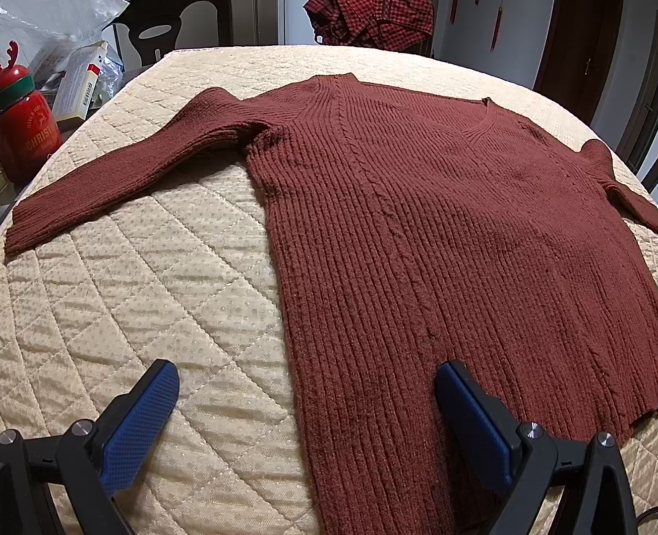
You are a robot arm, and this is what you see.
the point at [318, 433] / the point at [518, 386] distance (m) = 0.083
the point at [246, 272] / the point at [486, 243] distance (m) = 0.124
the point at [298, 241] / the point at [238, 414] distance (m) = 0.082
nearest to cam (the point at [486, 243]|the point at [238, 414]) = point at [238, 414]
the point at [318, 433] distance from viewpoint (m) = 0.095
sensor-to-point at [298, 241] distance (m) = 0.146
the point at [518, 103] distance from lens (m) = 0.409
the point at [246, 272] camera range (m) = 0.140
